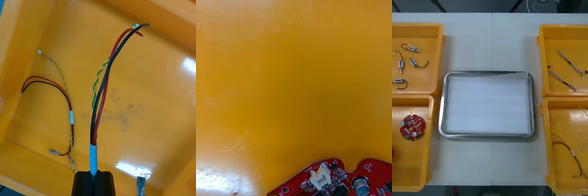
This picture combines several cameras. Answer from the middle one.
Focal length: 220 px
Could you check if the surface at (273, 123) is closer to the camera than 200mm?

Yes

If I'm looking through this camera, how far away is the surface at (279, 31) in millimetres? Number only.

107

At what distance from the camera does the surface at (354, 187) appear in millimetres? Number only.

110

camera to the surface at (207, 49) distance pls
In millimetres, please. Number only.

107

